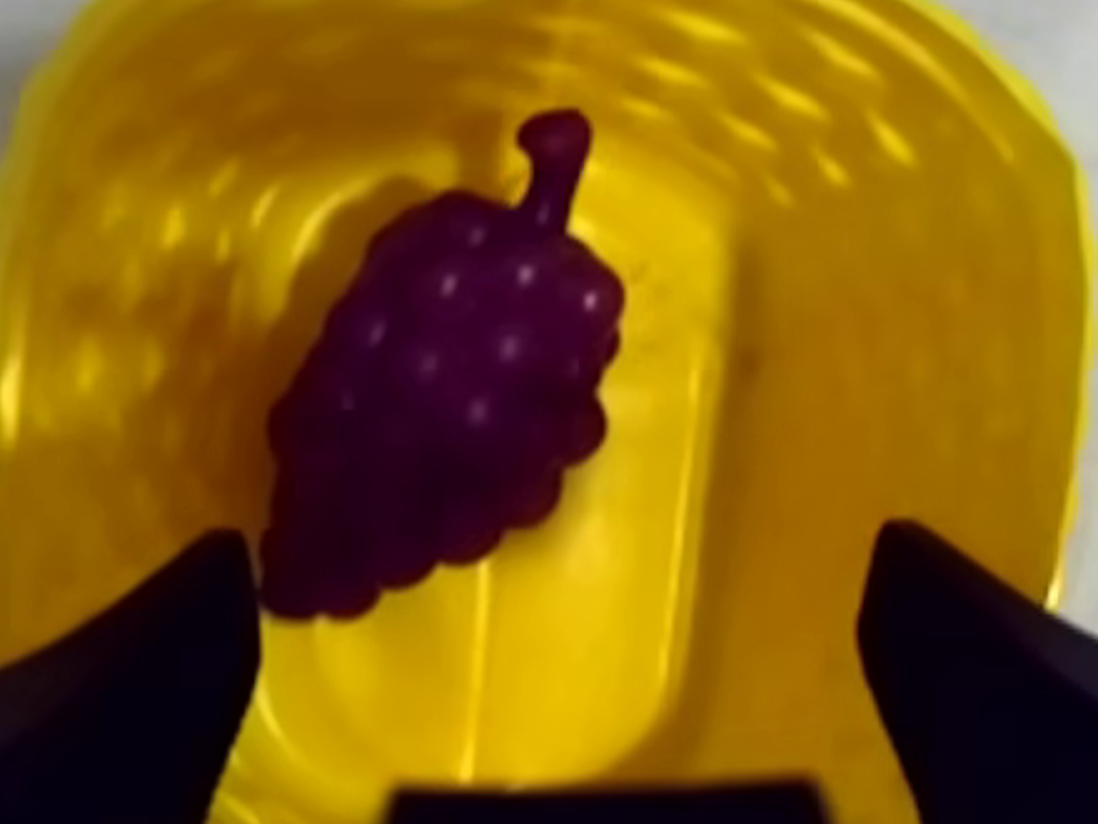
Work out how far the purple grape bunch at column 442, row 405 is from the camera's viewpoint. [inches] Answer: around 8.0 inches
